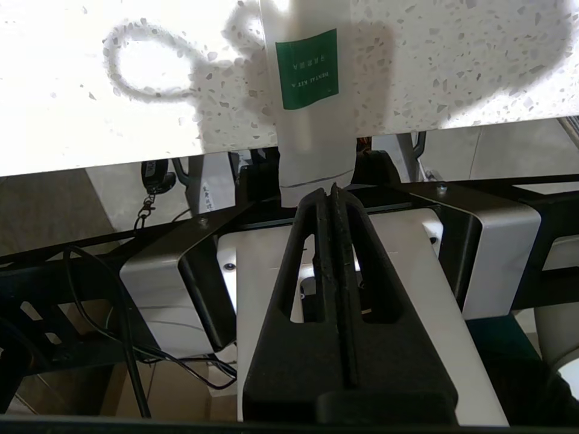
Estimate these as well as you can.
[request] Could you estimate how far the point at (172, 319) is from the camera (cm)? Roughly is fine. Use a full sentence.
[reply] The point at (172, 319) sits 38 centimetres from the camera.
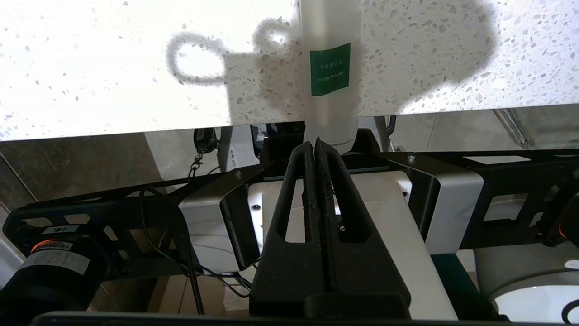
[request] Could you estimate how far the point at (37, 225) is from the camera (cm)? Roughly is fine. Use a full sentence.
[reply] The point at (37, 225) sits 37 centimetres from the camera.
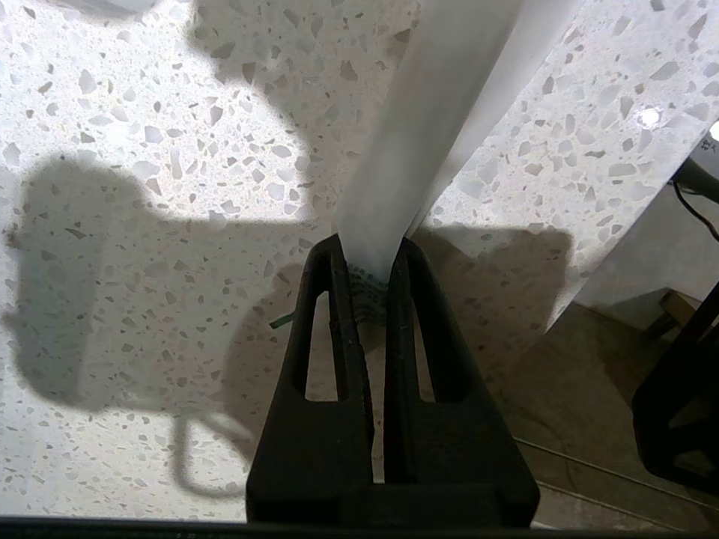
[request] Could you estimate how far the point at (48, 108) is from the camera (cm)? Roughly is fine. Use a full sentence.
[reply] The point at (48, 108) sits 12 centimetres from the camera.
